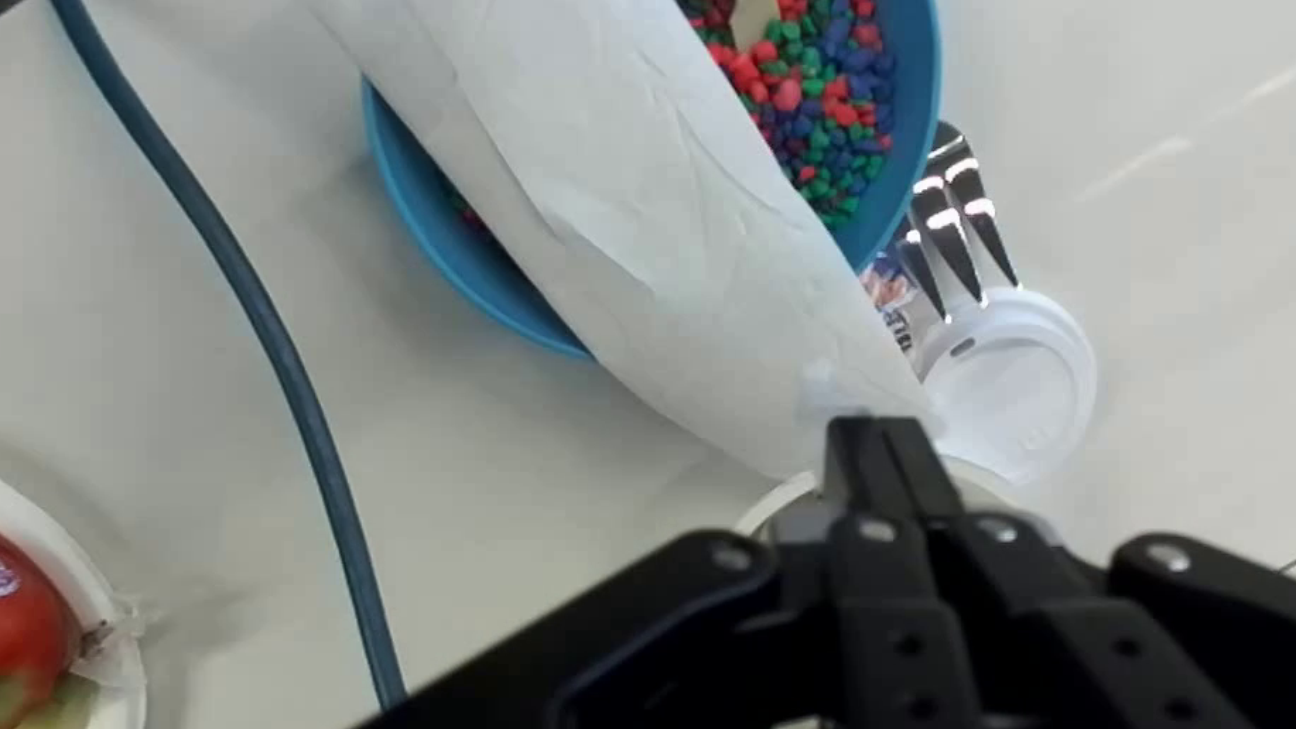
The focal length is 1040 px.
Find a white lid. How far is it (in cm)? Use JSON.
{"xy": [1008, 366], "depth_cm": 41.3}
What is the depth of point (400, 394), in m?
0.404
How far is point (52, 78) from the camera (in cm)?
35.0
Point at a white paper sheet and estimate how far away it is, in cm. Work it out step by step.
Position in the image: (512, 27)
Edges: (533, 282), (746, 116)
Size in the image = sqrt((746 - 533)^2 + (282 - 116)^2) = 270 px
Actual size ≈ 8.2 cm
Distance = focal length * actual size / size in the image = 1040 * 8.2 / 270 = 31.6 cm
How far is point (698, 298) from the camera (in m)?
0.328
